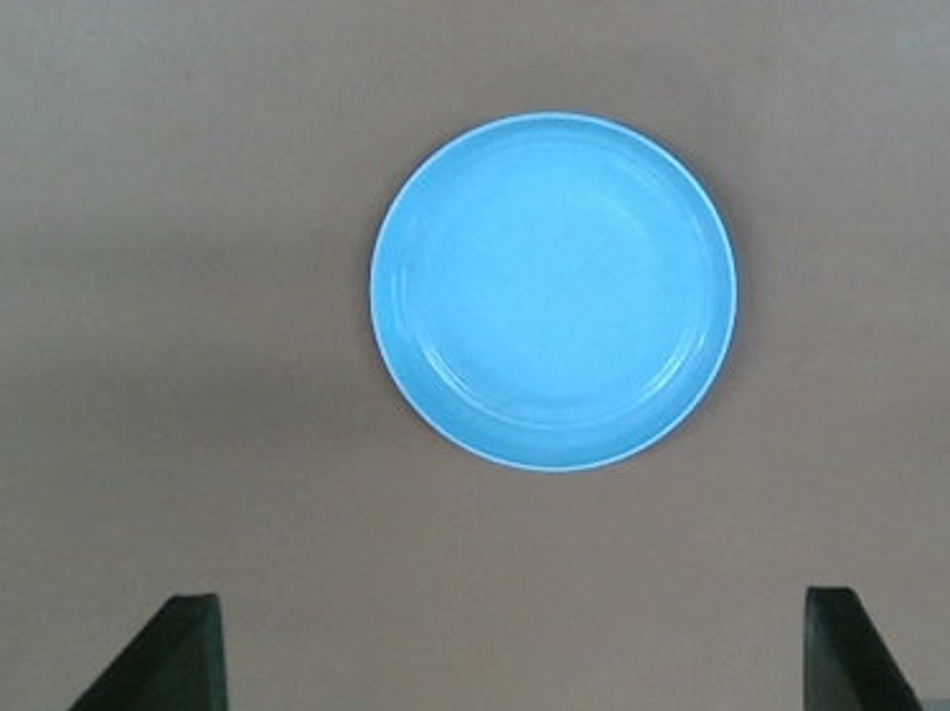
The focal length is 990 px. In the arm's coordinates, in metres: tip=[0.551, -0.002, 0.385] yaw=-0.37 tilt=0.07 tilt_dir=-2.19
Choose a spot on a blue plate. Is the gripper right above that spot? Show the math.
Blue plate: pixel (555, 280)
Going straight down, the gripper lands at: (576, 243)
Offset right in the image ≈ -0.012 m
Offset up in the image ≈ -0.021 m
Image right, in the arm's axes = (cos(yaw), sin(yaw)) = (cos(-0.37), sin(-0.37)) = (0.932, -0.362)
Image up, in the arm's axes = (-sin(yaw), cos(yaw)) = (0.362, 0.932)
Move = offset right × image right + offset up × image up = -0.012 × (0.932, -0.362) + (-0.021) × (0.362, 0.932) = (-0.019, -0.015) m
Target = tip + move = (0.551, -0.002) + (-0.019, -0.015) = (0.532, -0.017) m
Length of the move = √((-0.019)² + (-0.015)²) = 0.024 m
Lined up (within 0.02 m)? 0.024 ≥ 0.02, so no
